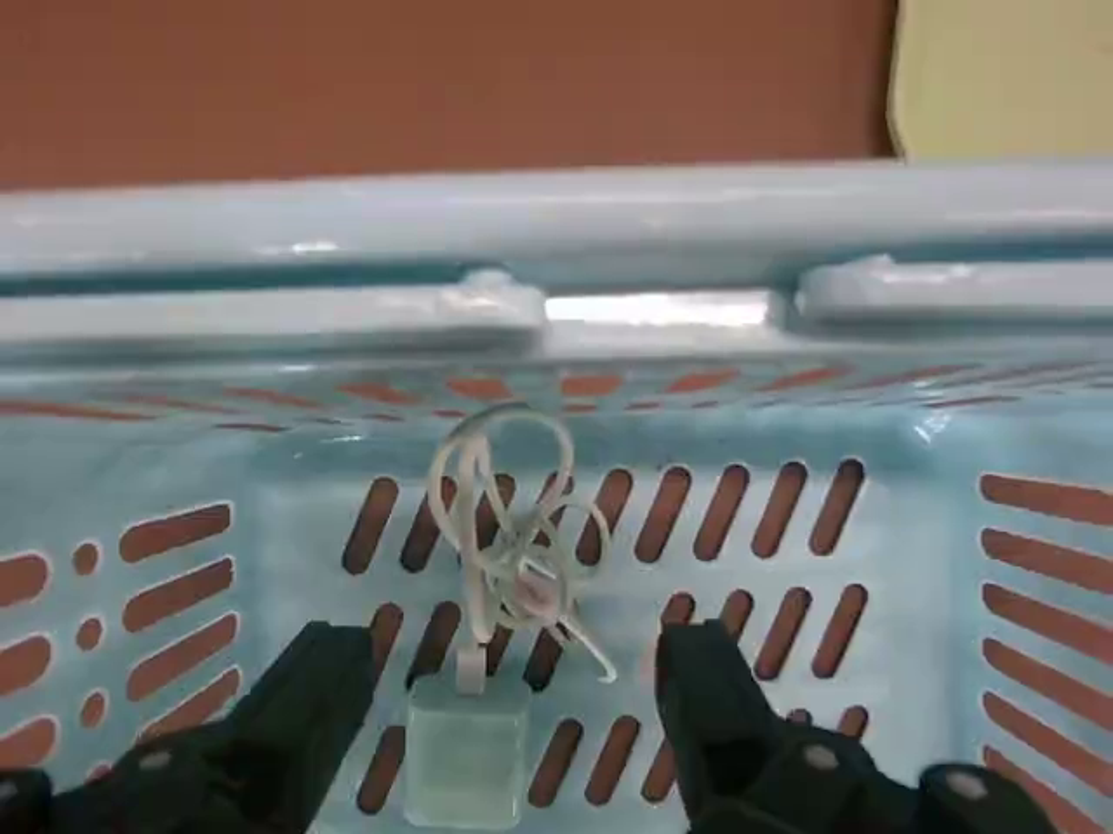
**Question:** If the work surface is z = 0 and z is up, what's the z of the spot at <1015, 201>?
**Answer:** 17.7 cm

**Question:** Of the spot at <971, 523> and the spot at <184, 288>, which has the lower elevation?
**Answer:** the spot at <971, 523>

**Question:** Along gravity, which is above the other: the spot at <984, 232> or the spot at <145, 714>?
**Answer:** the spot at <984, 232>

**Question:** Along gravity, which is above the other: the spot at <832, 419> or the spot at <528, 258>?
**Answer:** the spot at <528, 258>

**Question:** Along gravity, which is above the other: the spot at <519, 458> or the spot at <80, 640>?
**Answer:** the spot at <80, 640>

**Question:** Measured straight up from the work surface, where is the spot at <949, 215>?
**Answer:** 17.7 cm

